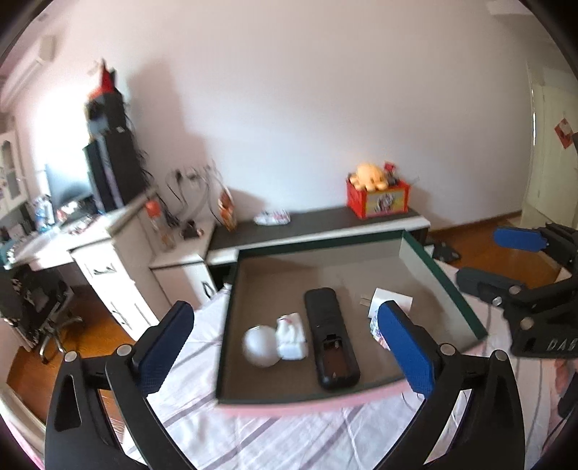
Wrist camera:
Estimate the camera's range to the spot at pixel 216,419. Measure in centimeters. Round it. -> 17cm
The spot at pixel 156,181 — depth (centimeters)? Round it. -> 112cm
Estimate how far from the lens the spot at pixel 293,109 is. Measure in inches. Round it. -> 41in
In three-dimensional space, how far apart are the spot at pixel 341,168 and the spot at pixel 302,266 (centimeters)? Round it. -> 103cm
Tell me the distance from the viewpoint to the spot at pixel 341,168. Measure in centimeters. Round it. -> 123cm
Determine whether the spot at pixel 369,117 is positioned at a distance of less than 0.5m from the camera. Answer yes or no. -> no
